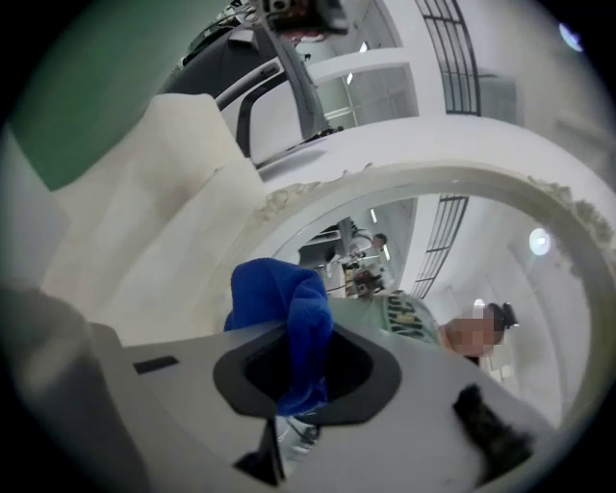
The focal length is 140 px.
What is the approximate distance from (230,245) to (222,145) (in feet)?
1.126

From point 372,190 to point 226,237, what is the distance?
309 millimetres

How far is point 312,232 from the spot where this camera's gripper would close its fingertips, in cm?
17.4

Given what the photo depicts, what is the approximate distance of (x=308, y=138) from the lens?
0.617m

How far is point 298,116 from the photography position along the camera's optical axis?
48.7 centimetres

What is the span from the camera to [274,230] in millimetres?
233

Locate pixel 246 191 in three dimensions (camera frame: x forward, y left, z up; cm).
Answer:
(36.0, 17.1, 14.7)

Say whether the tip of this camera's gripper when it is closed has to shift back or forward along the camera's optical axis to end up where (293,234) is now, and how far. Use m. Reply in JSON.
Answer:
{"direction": "forward", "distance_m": 0.138}

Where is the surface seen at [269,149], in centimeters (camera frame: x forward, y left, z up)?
(60.7, 19.7, 45.8)

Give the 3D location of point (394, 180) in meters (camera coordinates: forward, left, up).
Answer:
(0.242, -0.160, 0.124)

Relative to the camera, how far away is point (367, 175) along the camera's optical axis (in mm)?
252

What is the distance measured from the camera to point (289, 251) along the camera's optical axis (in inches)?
9.73

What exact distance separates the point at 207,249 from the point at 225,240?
0.047 metres

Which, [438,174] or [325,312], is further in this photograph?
[438,174]

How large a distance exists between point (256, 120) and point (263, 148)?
135mm

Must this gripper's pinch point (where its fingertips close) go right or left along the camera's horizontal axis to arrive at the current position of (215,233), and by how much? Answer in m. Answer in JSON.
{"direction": "left", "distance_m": 0.180}

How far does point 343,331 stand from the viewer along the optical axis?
0.078 m

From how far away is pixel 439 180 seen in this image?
21.7 centimetres

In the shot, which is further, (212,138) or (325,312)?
(212,138)

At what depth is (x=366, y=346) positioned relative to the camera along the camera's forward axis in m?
0.063

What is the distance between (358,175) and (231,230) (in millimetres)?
291

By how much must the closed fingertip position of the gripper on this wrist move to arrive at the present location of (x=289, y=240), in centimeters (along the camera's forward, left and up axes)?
(13.6, 2.9, 6.2)

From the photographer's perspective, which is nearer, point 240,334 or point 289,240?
point 240,334

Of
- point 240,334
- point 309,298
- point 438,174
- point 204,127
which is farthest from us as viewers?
point 204,127

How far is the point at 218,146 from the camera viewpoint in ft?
1.143

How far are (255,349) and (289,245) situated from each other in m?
0.191

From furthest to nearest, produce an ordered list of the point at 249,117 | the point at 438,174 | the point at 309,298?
1. the point at 249,117
2. the point at 438,174
3. the point at 309,298
